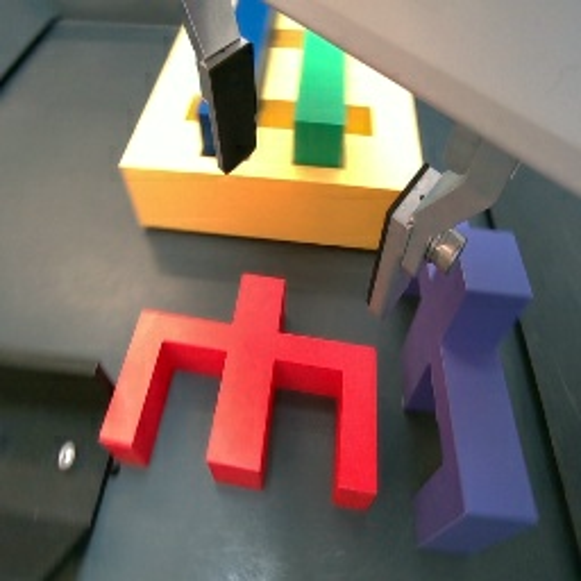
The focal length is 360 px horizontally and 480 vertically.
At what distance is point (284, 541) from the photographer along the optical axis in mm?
202

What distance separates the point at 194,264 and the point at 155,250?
36 mm

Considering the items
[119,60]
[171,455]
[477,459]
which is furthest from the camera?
[119,60]

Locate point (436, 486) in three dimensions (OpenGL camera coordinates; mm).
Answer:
(77, -74, -176)

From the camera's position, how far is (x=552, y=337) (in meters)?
0.24

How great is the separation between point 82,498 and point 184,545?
0.212ft

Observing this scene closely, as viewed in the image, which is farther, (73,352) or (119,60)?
(119,60)

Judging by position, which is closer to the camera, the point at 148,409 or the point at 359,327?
the point at 148,409

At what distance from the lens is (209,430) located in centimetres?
23.2

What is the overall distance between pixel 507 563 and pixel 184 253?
0.893 feet

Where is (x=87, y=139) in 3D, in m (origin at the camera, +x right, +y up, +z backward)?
(-0.208, 0.120, -0.372)

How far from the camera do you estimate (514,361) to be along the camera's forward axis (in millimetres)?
253

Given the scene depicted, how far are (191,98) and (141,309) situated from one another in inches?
5.81

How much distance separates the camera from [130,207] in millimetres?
326

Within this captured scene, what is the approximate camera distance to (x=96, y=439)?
0.22 m

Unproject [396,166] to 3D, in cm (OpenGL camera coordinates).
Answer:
(8.5, 7.0, -26.7)

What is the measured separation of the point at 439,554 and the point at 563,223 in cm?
19.9

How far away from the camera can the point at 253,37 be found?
305 mm

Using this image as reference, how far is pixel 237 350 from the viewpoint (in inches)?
8.80

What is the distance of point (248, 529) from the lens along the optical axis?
0.20 metres

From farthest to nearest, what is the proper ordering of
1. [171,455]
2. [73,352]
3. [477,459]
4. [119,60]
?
[119,60] → [73,352] → [171,455] → [477,459]

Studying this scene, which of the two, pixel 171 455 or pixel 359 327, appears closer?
pixel 171 455

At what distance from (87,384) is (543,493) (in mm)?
277
